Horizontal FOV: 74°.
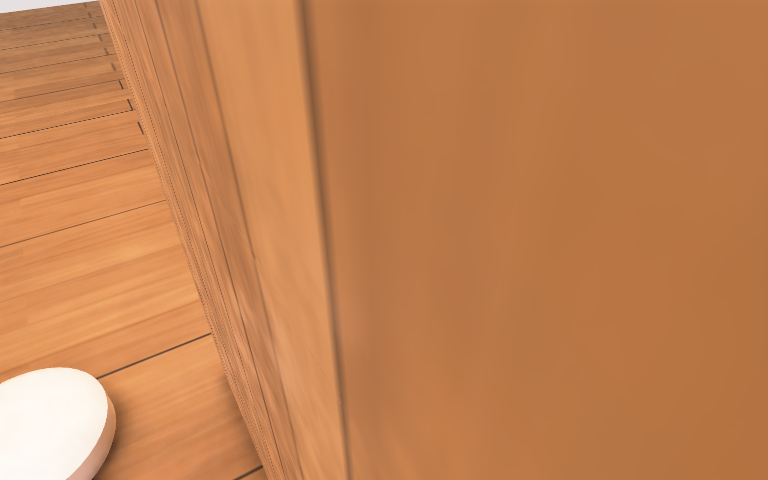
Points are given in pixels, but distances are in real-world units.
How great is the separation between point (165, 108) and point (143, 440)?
0.998 meters

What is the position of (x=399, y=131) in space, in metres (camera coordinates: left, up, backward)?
(-0.002, 0.017, -0.080)

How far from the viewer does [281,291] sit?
215mm

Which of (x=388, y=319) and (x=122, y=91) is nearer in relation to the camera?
(x=388, y=319)

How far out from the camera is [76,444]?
3.390ft

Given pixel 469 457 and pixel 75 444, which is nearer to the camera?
pixel 469 457

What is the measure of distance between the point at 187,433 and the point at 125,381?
238 mm

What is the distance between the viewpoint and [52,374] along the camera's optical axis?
1160 millimetres

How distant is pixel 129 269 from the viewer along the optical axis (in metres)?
1.568

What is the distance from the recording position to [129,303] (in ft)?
4.784

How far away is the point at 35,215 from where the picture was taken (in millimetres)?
1782

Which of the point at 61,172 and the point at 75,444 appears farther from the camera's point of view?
the point at 61,172

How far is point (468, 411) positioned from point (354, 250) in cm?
4.4

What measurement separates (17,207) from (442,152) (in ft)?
7.190

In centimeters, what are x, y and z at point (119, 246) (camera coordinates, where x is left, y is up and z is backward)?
(85.9, -2.1, -165.2)

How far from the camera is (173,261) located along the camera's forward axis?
1.595 metres

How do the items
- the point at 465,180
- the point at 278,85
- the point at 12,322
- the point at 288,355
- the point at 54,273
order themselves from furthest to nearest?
the point at 54,273, the point at 12,322, the point at 288,355, the point at 278,85, the point at 465,180

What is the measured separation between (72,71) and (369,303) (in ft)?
10.835

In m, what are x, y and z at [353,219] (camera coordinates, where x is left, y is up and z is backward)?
(0.007, 0.004, -0.111)

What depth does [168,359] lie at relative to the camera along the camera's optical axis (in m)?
1.308

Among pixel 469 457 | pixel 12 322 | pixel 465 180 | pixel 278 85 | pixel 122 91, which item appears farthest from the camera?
pixel 122 91

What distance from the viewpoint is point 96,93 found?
8.418ft

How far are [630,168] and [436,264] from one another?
0.042 m
